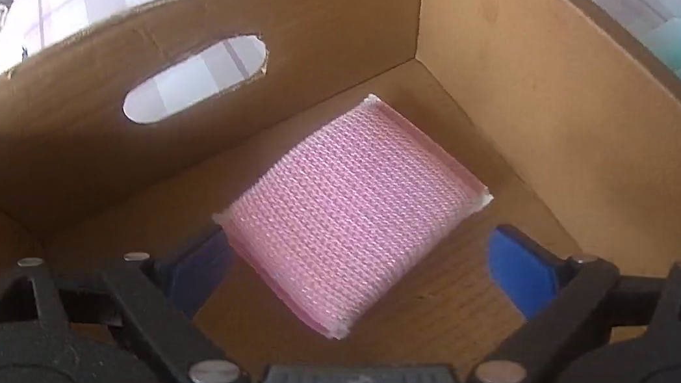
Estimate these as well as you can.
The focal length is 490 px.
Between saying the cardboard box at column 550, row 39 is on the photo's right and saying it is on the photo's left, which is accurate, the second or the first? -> the first
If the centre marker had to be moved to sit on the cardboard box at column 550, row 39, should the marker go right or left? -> right
